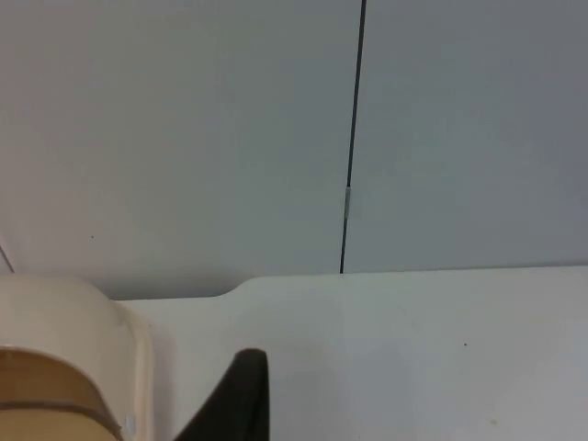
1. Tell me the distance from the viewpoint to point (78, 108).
52.8 cm
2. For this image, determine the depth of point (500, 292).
70.2 cm
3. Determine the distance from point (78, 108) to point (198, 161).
12.3 cm
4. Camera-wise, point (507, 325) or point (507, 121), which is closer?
point (507, 121)
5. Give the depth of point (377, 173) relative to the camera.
60.2 cm
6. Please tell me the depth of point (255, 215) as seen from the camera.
64.0 cm
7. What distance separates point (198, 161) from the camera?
58.0 cm
